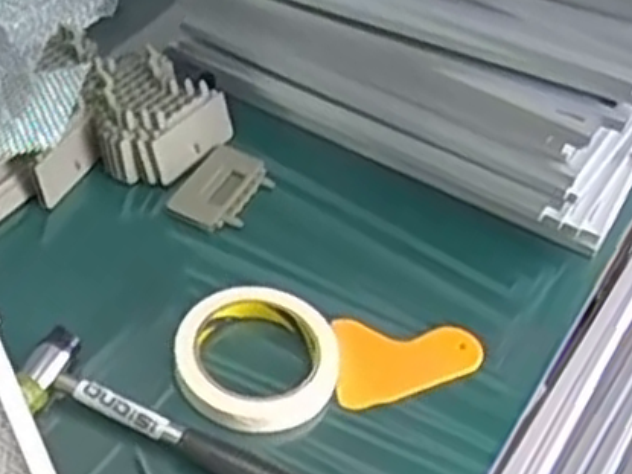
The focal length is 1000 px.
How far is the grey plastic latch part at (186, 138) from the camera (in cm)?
78.7
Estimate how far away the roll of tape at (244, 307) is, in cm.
64.3
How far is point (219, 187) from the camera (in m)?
0.756
